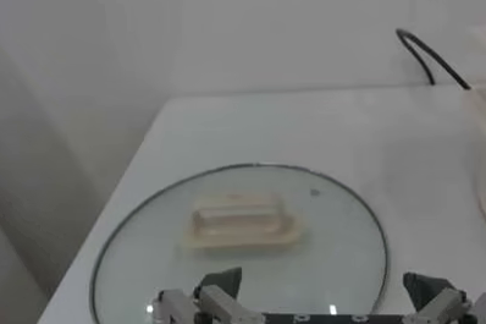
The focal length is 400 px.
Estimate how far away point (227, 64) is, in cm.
65.5
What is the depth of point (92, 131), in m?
0.706
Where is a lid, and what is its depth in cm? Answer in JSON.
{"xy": [274, 220], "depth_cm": 37.5}
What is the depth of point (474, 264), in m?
0.383
